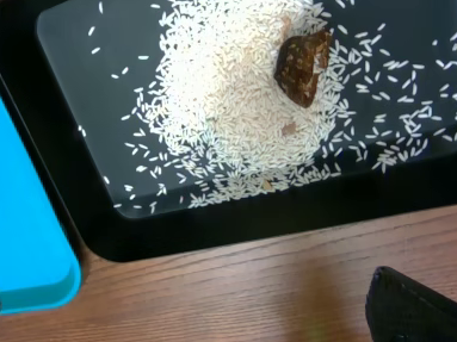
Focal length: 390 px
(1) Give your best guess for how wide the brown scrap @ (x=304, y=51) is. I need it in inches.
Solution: 1.0 inches
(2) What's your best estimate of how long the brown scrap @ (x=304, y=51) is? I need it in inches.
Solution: 1.4 inches
